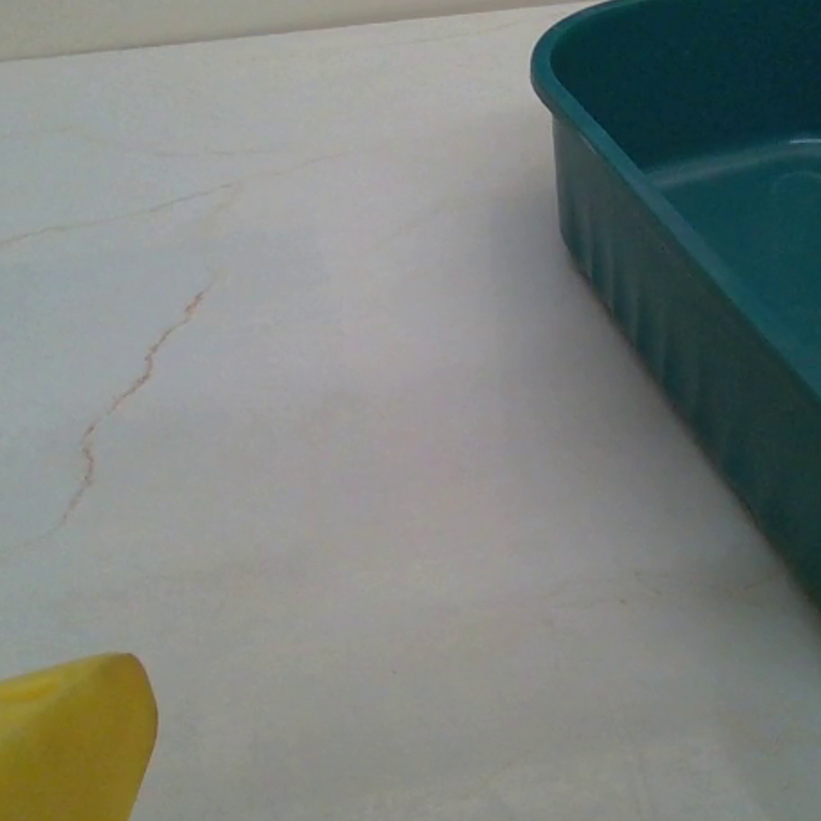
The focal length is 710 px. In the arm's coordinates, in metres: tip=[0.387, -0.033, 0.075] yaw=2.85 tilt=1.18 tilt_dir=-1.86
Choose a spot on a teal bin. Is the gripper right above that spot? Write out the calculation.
Teal bin: pixel (812, 183)
Spot straight below the gripper: (512, 809)
Gap right in the image ≈ 0.117 m
Gap up in the image ≈ 0.206 m
Image right, in the arm's axes = (cos(yaw), sin(yaw)) = (cos(2.85), sin(2.85)) = (-0.958, 0.287)
Image up, in the arm's axes = (-sin(yaw), cos(yaw)) = (-0.287, -0.958)
Move = gap right × image right + gap up × image up = 0.117 × (-0.958, 0.287) + 0.206 × (-0.287, -0.958) = (-0.171, -0.164) m
New position = tip + move = (0.387, -0.033) + (-0.171, -0.164) = (0.216, -0.197) m
Length of the move = √((-0.171)² + (-0.164)²) = 0.237 m
Lined up (within 0.02 m)? 0.237 ≥ 0.02, so no
